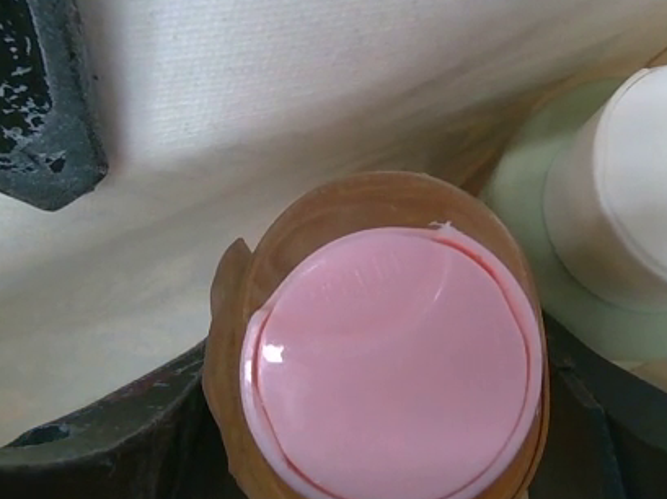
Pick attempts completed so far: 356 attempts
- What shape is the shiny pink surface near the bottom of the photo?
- It is roughly round.
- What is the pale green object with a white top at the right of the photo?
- It looks like a bottle with a white cap, seen from above.
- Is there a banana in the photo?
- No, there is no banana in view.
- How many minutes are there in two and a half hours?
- There are 150 minutes in two and a half hours.
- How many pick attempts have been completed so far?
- So far, 356 attempts have been completed.
